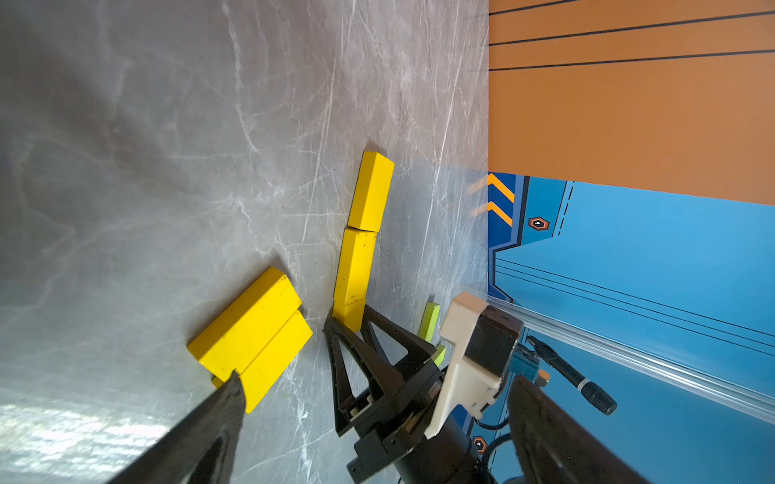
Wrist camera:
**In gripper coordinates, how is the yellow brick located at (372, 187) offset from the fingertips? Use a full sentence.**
Measured from the fingertips in the gripper frame, the yellow brick located at (372, 187) lies 0.5 cm left, 2.2 cm up and 15.5 cm forward.

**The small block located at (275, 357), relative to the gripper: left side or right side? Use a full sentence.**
Relative to the end effector, the small block located at (275, 357) falls on the left.

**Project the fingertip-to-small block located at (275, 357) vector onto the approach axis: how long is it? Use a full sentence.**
The fingertips would draw even with the small block located at (275, 357) after a forward move of 6.3 cm.

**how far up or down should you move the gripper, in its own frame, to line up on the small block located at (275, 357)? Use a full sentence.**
The TCP, moving up or down in the tool frame to center on the small block located at (275, 357), needs to go 5.7 cm down.

